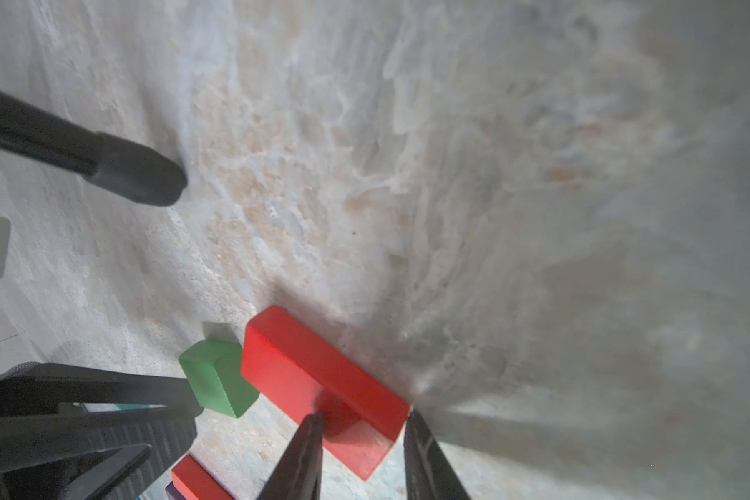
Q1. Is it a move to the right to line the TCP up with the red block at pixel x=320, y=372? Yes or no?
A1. no

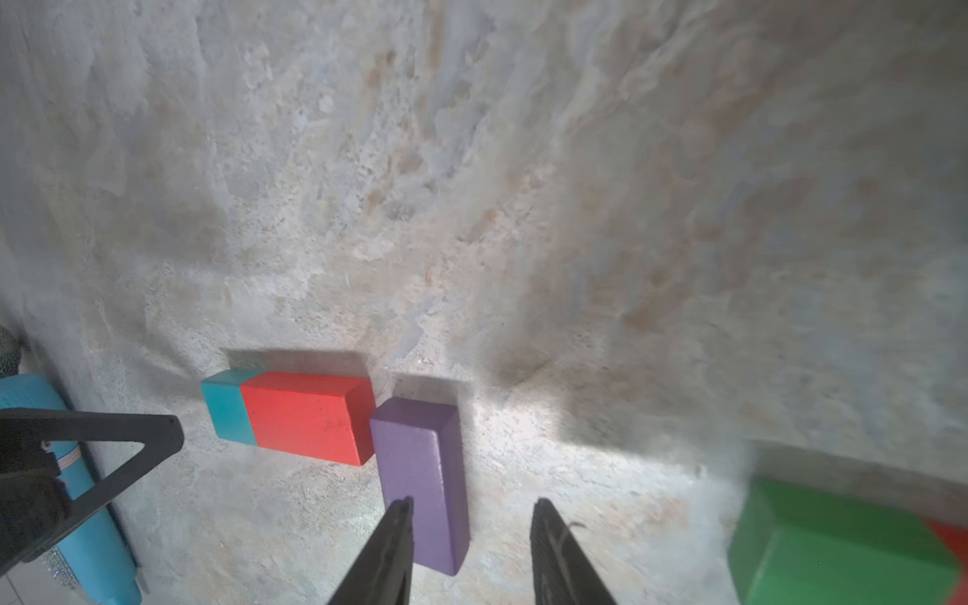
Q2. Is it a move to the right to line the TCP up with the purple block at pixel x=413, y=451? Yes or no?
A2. no

